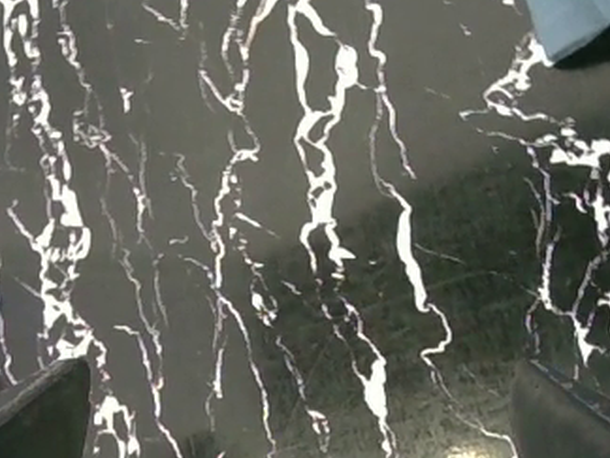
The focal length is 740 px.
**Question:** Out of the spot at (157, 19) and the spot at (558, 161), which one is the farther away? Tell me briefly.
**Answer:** The spot at (157, 19), I'd say.

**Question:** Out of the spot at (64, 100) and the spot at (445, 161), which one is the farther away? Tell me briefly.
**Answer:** The spot at (64, 100), I'd say.

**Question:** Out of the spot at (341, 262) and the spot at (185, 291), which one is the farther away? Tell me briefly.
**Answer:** The spot at (185, 291), I'd say.

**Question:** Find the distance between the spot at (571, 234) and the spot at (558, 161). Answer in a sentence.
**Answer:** I get 32 millimetres.

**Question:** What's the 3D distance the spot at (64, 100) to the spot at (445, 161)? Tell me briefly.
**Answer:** About 281 millimetres apart.

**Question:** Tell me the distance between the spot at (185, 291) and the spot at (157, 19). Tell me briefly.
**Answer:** ~168 millimetres

